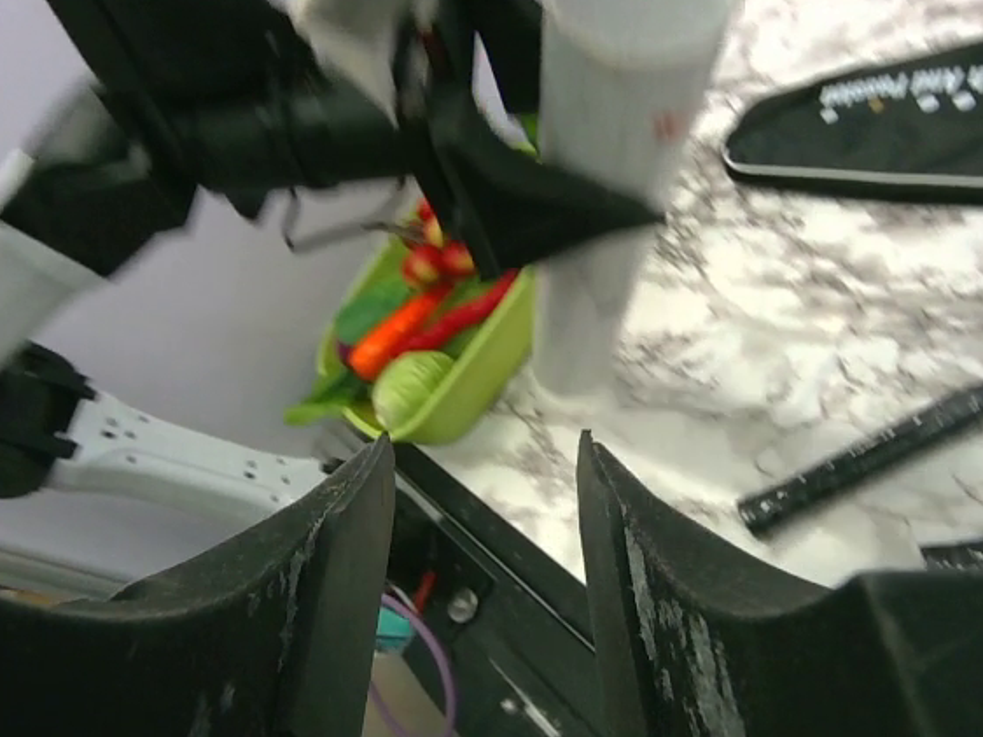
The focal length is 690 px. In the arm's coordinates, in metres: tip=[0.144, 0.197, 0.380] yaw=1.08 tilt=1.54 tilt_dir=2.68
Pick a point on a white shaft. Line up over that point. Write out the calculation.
White shaft: at (7, 282)
Going straight down, the gripper lands at: (905, 719)
Gap right in the picture ≈ -0.252 m
Gap up in the picture ≈ 0.159 m
Picture right, in the arm's axes = (cos(yaw), sin(yaw)) = (cos(1.08), sin(1.08)) = (0.471, 0.882)
Picture up, in the arm's axes = (-sin(yaw), cos(yaw)) = (-0.882, 0.471)
Move = gap right × picture right + gap up × picture up = -0.252 × (0.471, 0.882) + 0.159 × (-0.882, 0.471) = (-0.259, -0.147) m
New position = tip + move = (0.144, 0.197) + (-0.259, -0.147) = (-0.115, 0.050) m
Distance to move = √((-0.259)² + (-0.147)²) = 0.298 m
Lined up already (within 0.02 m)? 0.298 ≥ 0.02, so no
